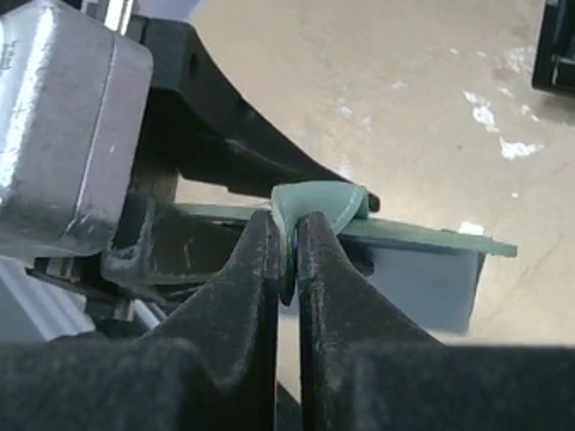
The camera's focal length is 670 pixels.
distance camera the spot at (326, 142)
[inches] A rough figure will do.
22

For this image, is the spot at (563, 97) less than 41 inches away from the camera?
Yes

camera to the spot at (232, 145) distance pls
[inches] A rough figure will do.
8

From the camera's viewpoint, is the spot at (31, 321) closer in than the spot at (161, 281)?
No

